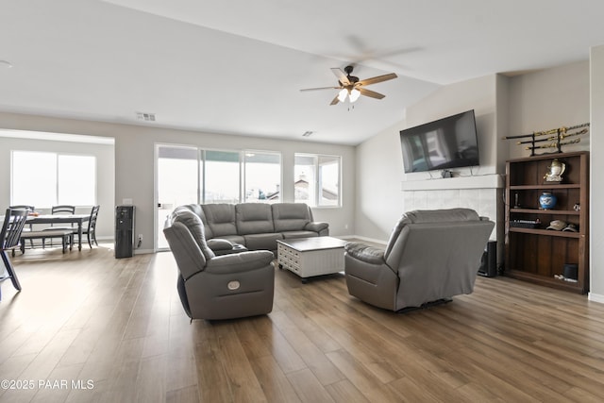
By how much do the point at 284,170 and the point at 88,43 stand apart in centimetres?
444

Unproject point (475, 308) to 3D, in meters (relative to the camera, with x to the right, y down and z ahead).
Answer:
(1.83, 1.13, 2.90)

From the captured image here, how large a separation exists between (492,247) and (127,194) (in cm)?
666

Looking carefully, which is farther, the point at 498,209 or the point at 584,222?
the point at 498,209

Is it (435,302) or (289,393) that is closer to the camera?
(289,393)

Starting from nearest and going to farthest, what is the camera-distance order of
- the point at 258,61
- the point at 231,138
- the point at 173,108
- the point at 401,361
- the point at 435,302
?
the point at 401,361
the point at 435,302
the point at 258,61
the point at 173,108
the point at 231,138

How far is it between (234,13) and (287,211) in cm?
390

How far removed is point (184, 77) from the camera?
4.19 m

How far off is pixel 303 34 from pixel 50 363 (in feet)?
12.3

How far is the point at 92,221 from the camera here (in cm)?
607

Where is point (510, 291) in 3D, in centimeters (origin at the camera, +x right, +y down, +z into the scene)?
(264, 114, 348)

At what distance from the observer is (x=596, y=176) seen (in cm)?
314

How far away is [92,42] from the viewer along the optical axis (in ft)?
11.0

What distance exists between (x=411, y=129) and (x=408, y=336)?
4.10m

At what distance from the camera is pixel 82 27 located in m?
3.11

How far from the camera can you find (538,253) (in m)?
4.05

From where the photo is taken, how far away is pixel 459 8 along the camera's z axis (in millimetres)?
2672

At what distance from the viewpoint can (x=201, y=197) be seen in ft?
20.7

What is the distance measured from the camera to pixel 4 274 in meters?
3.71

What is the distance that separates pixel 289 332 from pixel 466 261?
6.32ft

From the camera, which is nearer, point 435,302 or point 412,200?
point 435,302

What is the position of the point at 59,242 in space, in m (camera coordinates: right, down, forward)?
(-6.01, 1.01, 6.82)

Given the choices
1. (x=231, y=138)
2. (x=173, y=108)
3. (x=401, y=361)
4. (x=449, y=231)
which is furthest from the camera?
(x=231, y=138)
